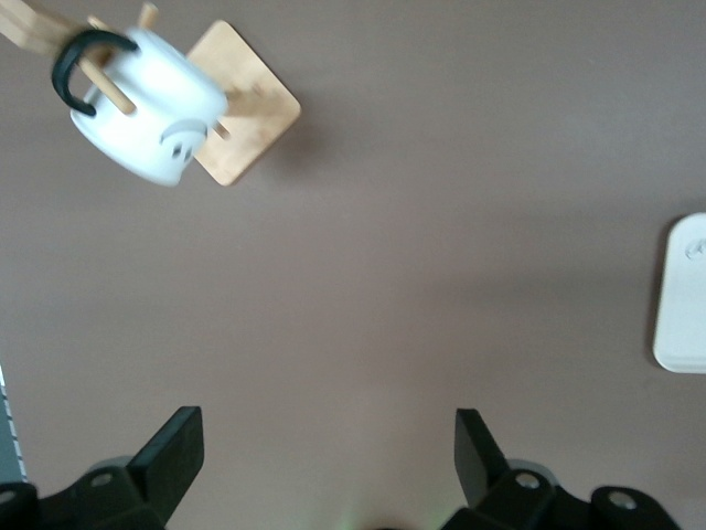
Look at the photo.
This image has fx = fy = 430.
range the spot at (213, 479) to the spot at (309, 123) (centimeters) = 60.2
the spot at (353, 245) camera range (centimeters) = 61.8
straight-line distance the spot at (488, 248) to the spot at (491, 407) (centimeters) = 24.4
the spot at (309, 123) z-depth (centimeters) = 59.0
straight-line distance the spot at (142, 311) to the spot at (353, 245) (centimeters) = 35.3
